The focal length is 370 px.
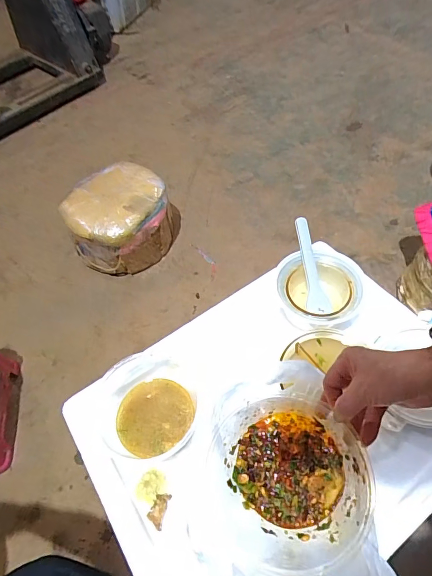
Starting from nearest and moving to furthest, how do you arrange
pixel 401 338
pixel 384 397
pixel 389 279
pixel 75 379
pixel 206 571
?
pixel 384 397 < pixel 206 571 < pixel 401 338 < pixel 75 379 < pixel 389 279

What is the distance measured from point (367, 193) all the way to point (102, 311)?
1.176m

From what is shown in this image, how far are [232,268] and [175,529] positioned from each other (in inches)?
36.77

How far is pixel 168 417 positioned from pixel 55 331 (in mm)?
765

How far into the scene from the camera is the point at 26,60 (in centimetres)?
208.2

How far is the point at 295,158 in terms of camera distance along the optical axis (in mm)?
1721

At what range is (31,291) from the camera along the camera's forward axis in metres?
1.315

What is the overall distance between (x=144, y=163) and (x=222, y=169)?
38.9cm

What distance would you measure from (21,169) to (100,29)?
102.3 centimetres

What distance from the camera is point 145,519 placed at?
1.796ft

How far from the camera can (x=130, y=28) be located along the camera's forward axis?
2338mm

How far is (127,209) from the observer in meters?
1.190

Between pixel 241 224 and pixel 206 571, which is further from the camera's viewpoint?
pixel 241 224

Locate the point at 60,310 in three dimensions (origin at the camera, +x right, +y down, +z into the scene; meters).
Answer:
(-0.537, 0.077, 1.275)

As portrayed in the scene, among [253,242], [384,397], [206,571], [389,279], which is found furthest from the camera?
[253,242]

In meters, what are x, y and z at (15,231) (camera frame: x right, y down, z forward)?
(-0.799, -0.223, 1.469)

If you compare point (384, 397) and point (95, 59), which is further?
point (95, 59)

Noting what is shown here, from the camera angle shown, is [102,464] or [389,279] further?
[389,279]

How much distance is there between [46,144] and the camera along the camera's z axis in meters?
1.711

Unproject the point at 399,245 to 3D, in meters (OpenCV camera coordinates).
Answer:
(0.676, -0.159, 1.364)

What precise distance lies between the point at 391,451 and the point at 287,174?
1320 mm

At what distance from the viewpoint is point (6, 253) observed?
1.419 m

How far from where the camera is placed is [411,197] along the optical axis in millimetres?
1543
